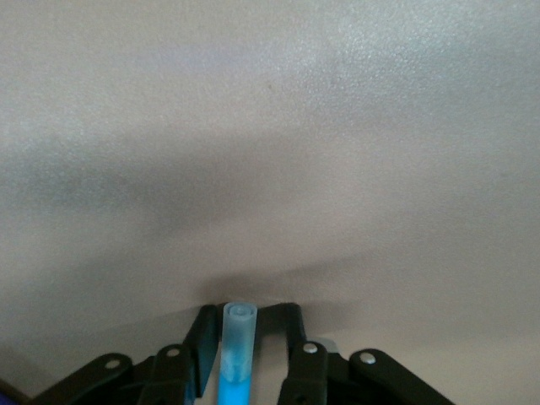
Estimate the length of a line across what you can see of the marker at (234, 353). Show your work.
True size ≈ 1.4 cm
Endpoints: (221, 353), (253, 355)
Apparent size = √((253 − 221)² + (355 − 353)²) = 32 px
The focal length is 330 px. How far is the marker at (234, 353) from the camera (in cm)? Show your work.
Depth = focal length × true size / apparent size = 330 × 1.4 / 32 = 14.4 cm
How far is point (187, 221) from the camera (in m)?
0.146
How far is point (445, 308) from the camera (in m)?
0.164
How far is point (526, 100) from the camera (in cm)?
13.8
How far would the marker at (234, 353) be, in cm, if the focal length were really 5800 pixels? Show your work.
Depth = focal length × true size / apparent size = 5800 × 1.4 / 32 = 253.7 cm
